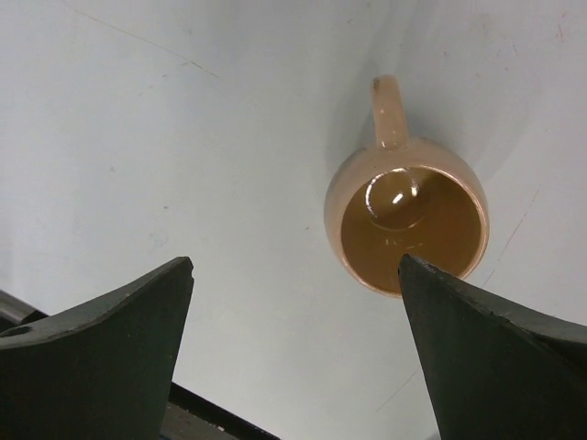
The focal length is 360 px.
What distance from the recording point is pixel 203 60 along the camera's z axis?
0.272 m

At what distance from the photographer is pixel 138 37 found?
0.273m

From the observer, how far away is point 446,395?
10.4 centimetres

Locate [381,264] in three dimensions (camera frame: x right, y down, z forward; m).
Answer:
(0.056, 0.028, 0.241)

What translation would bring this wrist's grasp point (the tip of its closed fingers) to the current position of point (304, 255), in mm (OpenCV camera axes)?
(8, 12, 163)

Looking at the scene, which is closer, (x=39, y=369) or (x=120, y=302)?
(x=39, y=369)

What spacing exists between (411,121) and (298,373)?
258mm

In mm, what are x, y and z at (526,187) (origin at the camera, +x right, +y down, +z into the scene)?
(173, -26, 268)

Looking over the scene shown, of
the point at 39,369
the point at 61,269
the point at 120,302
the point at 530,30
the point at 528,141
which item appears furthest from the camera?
the point at 61,269

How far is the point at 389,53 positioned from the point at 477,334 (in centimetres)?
22.3

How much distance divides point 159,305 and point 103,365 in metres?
0.033

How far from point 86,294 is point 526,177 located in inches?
16.27

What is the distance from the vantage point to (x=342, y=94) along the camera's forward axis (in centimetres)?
26.6

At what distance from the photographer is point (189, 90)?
280mm

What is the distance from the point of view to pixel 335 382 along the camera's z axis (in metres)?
0.354

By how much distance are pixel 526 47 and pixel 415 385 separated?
0.296 meters

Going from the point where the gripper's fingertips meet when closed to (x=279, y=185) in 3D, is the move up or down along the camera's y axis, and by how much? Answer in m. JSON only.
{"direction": "up", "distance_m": 0.047}

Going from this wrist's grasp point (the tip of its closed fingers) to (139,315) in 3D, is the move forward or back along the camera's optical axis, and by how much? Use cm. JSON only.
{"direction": "back", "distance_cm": 4.9}

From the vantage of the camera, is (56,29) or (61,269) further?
(61,269)

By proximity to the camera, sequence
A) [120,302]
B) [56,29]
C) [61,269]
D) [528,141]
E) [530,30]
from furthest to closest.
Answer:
[61,269] → [56,29] → [528,141] → [530,30] → [120,302]

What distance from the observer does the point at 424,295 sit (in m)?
0.120

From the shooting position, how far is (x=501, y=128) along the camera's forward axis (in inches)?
10.15

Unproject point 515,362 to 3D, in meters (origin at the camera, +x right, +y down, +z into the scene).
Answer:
(0.043, 0.028, 0.070)

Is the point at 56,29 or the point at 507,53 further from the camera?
the point at 56,29

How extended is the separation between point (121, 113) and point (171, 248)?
0.406ft

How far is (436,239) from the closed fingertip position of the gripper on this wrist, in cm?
14.1

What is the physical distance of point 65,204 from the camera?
0.331m
